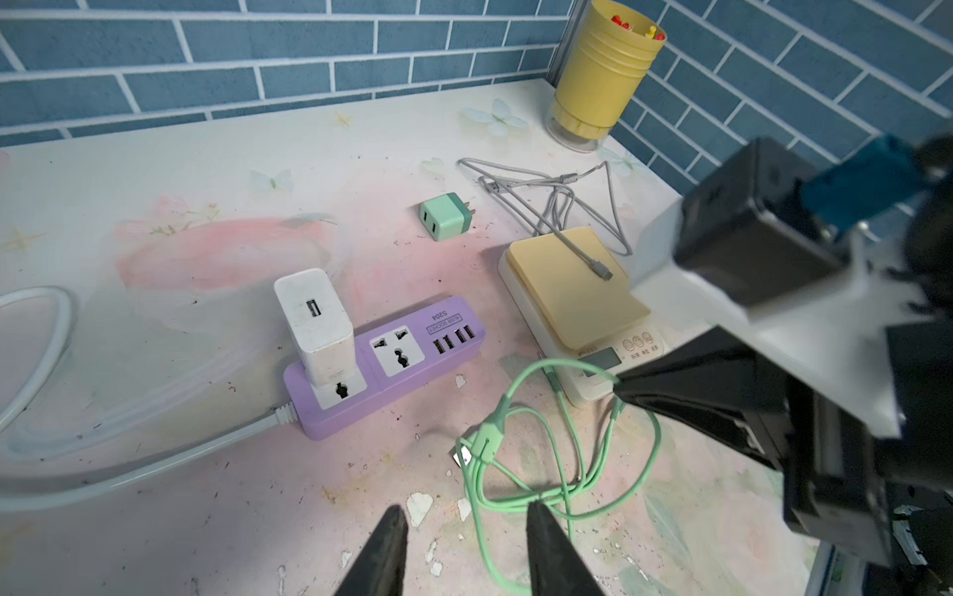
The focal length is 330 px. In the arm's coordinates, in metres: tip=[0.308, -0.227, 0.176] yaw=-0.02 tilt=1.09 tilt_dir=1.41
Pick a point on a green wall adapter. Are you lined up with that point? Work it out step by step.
Green wall adapter: at (445, 216)
Spot straight below the gripper: (402, 541)
Offset right in the image ~ 0.014 m
Offset up in the image ~ 0.279 m
Image right, in the arm's axes = (cos(yaw), sin(yaw)) = (cos(-0.02), sin(-0.02)) = (1.000, -0.020)
Image up, in the arm's axes = (-sin(yaw), cos(yaw)) = (0.020, 1.000)
Move = offset right * image right + offset up * image up = 0.014 * (1.000, -0.020) + 0.279 * (0.020, 1.000) = (0.020, 0.279) m
Target = tip + move = (0.308, -0.227) + (0.020, 0.279) = (0.328, 0.052) m
Distance to move = sqrt(0.020**2 + 0.279**2) = 0.280 m
Lined up (within 0.02 m)? 0.280 >= 0.02, so no
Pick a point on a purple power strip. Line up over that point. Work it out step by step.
Purple power strip: at (408, 356)
Spot straight below the gripper: (402, 541)
Offset right in the image ~ -0.010 m
Offset up in the image ~ 0.114 m
Image right, in the arm's axes = (cos(yaw), sin(yaw)) = (cos(-0.02), sin(-0.02)) = (1.000, -0.020)
Image up, in the arm's axes = (-sin(yaw), cos(yaw)) = (0.020, 1.000)
Move = offset right * image right + offset up * image up = -0.010 * (1.000, -0.020) + 0.114 * (0.020, 1.000) = (-0.008, 0.114) m
Target = tip + move = (0.308, -0.227) + (-0.008, 0.114) = (0.300, -0.113) m
Distance to move = sqrt((-0.008)**2 + 0.114**2) = 0.114 m
Lined up to begin with (within 0.02 m)? 0.114 >= 0.02, so no
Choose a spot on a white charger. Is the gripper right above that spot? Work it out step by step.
White charger: at (315, 315)
Spot straight below the gripper: (402, 541)
Offset right in the image ~ -0.073 m
Offset up in the image ~ 0.107 m
Image right, in the arm's axes = (cos(yaw), sin(yaw)) = (cos(-0.02), sin(-0.02)) = (1.000, -0.020)
Image up, in the arm's axes = (-sin(yaw), cos(yaw)) = (0.020, 1.000)
Move = offset right * image right + offset up * image up = -0.073 * (1.000, -0.020) + 0.107 * (0.020, 1.000) = (-0.071, 0.108) m
Target = tip + move = (0.308, -0.227) + (-0.071, 0.108) = (0.237, -0.119) m
Distance to move = sqrt((-0.071)**2 + 0.108**2) = 0.129 m
Lined up (within 0.02 m)? 0.129 >= 0.02, so no
